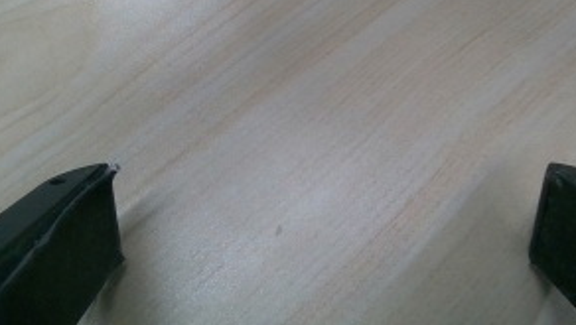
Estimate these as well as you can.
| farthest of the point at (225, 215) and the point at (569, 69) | The point at (569, 69). |
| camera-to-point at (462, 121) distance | 0.115m. |
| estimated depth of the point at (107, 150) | 0.110m. |
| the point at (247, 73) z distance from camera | 0.121m. |
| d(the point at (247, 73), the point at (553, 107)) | 0.085m. |
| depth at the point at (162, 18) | 0.129m. |
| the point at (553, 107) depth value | 0.118m. |
